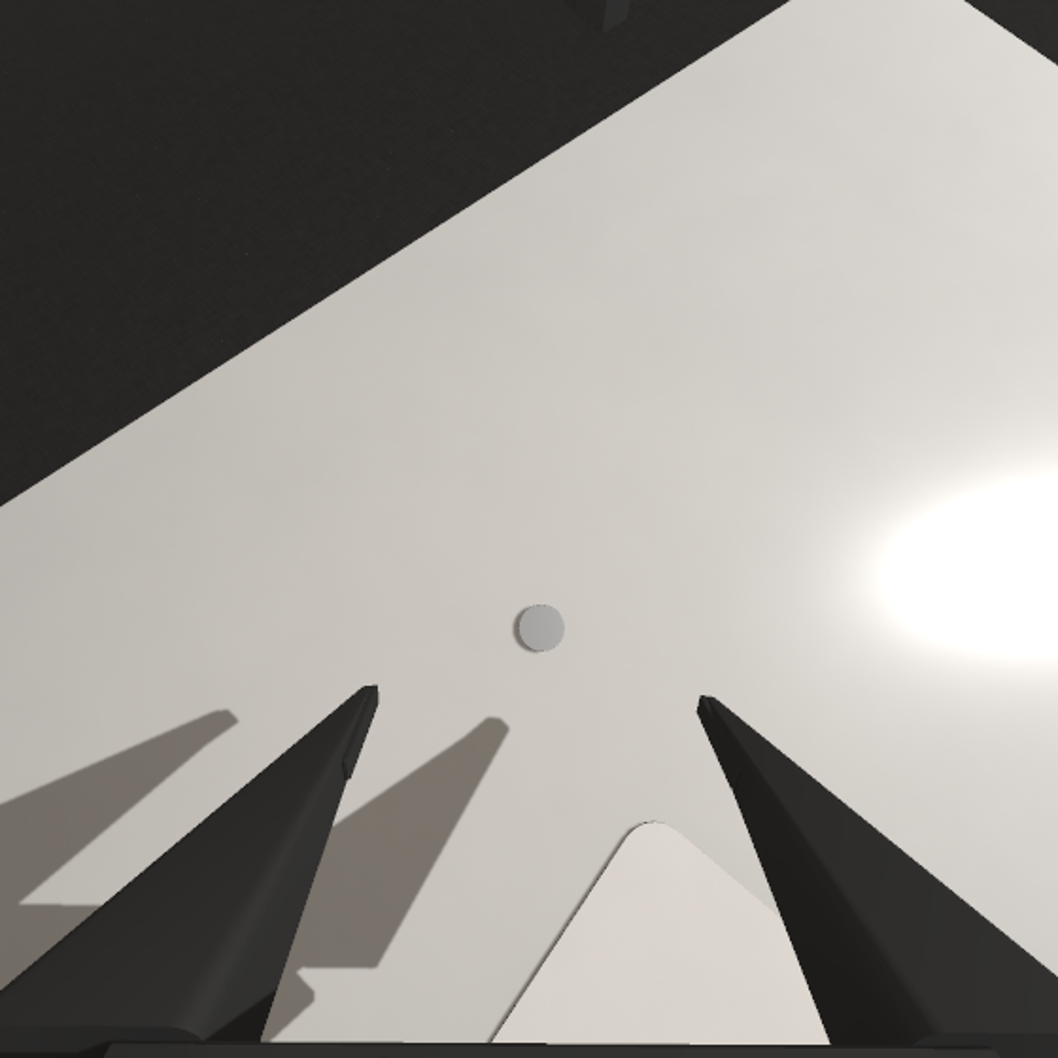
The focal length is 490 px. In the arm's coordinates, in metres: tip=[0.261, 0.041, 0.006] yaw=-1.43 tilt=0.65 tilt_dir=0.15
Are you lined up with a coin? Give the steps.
Coin: pixel (541, 628)
Where the gripper would land if lowered straight down: (533, 687)
Gap right in the image ≈ 0.002 m
Gap up in the image ≈ 0.022 m
Image right, in the arm's axes = (cos(yaw), sin(yaw)) = (cos(-1.43), sin(-1.43)) = (0.140, -0.990)
Image up, in the arm's axes = (-sin(yaw), cos(yaw)) = (0.990, 0.140)
Move = gap right * image right + gap up * image up = 0.002 * (0.140, -0.990) + 0.022 * (0.990, 0.140) = (0.022, 0.001) m
New position = tip + move = (0.261, 0.041) + (0.022, 0.001) = (0.283, 0.042) m
Length of the move = sqrt(0.022^2 + 0.001^2) = 0.022 m
Lined up (within 0.02 m)? 0.022 >= 0.02, so no
